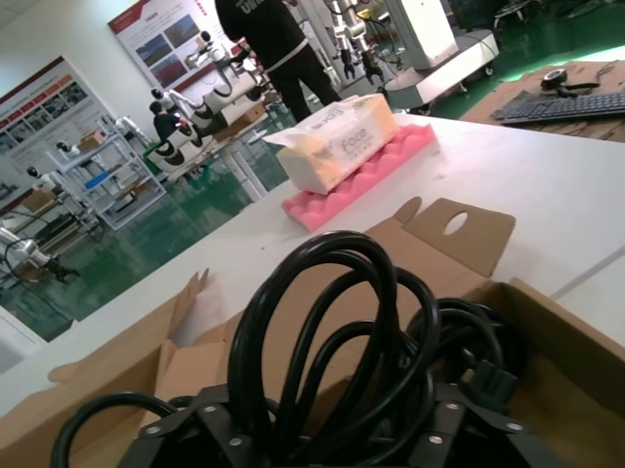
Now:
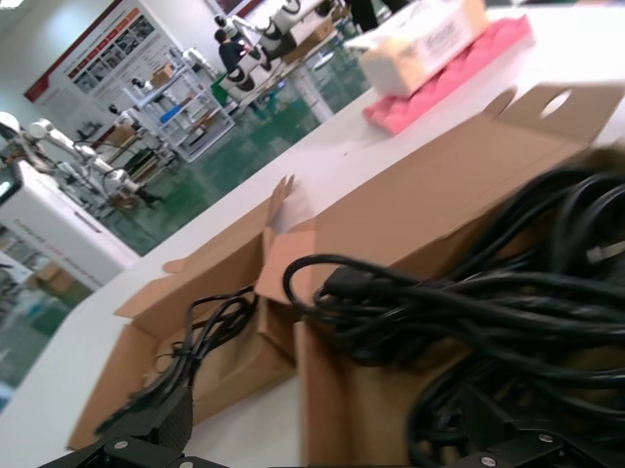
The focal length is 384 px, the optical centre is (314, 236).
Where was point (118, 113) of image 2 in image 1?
[38, 176]
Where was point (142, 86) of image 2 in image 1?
[68, 150]
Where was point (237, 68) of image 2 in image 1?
[167, 143]
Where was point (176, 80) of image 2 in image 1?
[106, 146]
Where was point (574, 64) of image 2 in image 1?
[473, 177]
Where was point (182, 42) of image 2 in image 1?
[115, 110]
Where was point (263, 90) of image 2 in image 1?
[192, 165]
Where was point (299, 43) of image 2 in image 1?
[230, 123]
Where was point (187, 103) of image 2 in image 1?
[117, 170]
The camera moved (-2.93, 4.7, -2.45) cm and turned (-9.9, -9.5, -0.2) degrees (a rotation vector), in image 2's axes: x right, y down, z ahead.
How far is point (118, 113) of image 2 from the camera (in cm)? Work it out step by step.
Match in image 1: (38, 176)
Lens distortion: small
With the camera's turn undone = (38, 176) rotated by (9.9, 9.5, 0.2) degrees = (117, 114)
Shift in x = 117 - 118 = -1 px, too small to triangulate
Depth ≈ 615.9 cm
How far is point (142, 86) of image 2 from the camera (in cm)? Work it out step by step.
Match in image 1: (68, 150)
Lens distortion: small
With the camera's turn undone = (68, 150) rotated by (9.9, 9.5, 0.2) degrees = (140, 87)
Shift in x = 140 - 142 = -2 px, too small to triangulate
Depth ≈ 605.3 cm
